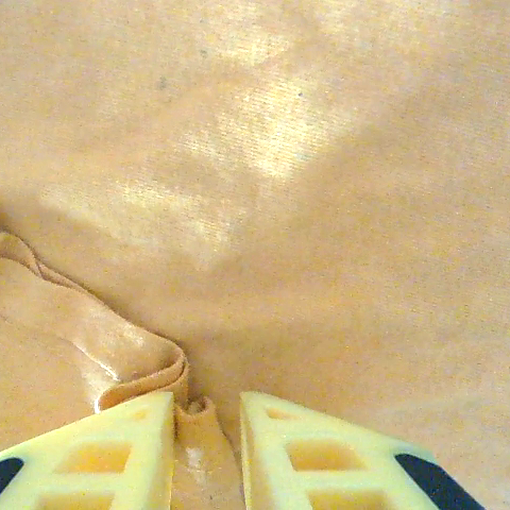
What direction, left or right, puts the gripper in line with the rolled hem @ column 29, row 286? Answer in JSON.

{"result": "left"}

